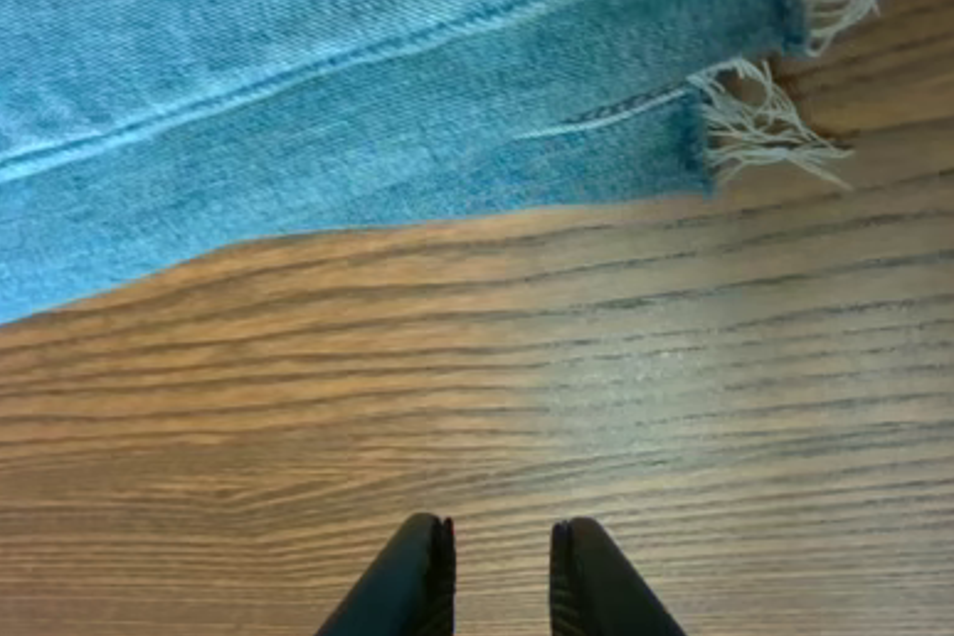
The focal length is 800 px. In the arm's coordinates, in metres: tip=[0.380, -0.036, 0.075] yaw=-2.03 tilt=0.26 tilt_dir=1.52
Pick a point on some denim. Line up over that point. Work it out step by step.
Denim: at (114, 48)
Where the gripper would land: (596, 236)
Error right in the picture ≈ -0.105 m
Error up in the picture ≈ 0.032 m
Picture right, in the arm's axes = (cos(yaw), sin(yaw)) = (cos(-2.03), sin(-2.03)) = (-0.443, -0.896)
Picture up, in the arm's axes = (-sin(yaw), cos(yaw)) = (0.896, -0.443)
Move = error right × picture right + error up × picture up = -0.105 × (-0.443, -0.896) + 0.032 × (0.896, -0.443) = (0.075, 0.080) m
New position = tip + move = (0.380, -0.036) + (0.075, 0.080) = (0.455, 0.044) m
Length of the move = √(0.075² + 0.080²) = 0.110 m
Lined up before the move (within 0.02 m)? 0.110 ≥ 0.02, so no
